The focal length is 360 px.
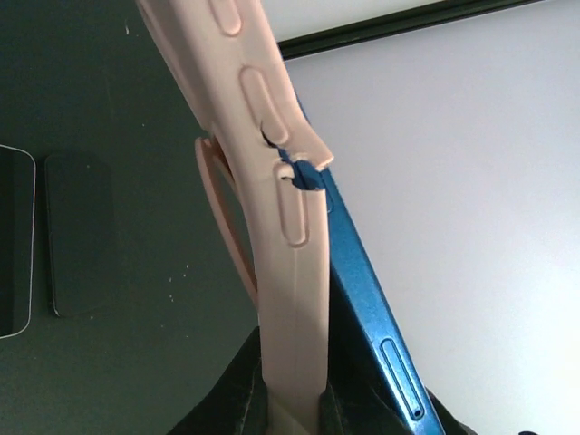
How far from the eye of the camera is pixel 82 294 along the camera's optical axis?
0.337 metres

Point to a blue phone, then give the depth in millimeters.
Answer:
(362,300), 66 millimeters

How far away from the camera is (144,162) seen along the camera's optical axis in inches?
16.96

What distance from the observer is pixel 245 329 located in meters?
0.647

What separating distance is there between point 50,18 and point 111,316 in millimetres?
291

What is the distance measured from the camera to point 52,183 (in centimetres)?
31.3

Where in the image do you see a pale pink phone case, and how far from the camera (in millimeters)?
[273, 227], 59 millimeters

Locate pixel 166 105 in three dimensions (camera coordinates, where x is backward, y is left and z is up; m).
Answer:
(-0.476, 0.168, 0.153)

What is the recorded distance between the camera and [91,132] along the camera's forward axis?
1.183 feet

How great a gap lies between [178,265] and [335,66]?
50.1 cm

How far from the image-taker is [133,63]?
424 millimetres

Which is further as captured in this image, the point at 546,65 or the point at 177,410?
the point at 546,65

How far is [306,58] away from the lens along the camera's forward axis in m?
0.735

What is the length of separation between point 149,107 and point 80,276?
0.225 m

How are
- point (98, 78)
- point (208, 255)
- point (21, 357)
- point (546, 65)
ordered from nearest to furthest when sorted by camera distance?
point (21, 357)
point (98, 78)
point (208, 255)
point (546, 65)

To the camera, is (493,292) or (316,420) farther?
(493,292)

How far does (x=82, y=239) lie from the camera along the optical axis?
341 mm

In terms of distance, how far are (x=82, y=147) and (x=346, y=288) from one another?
0.365 meters

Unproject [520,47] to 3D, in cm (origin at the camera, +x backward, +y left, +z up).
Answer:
(-61.0, -39.6, 29.8)
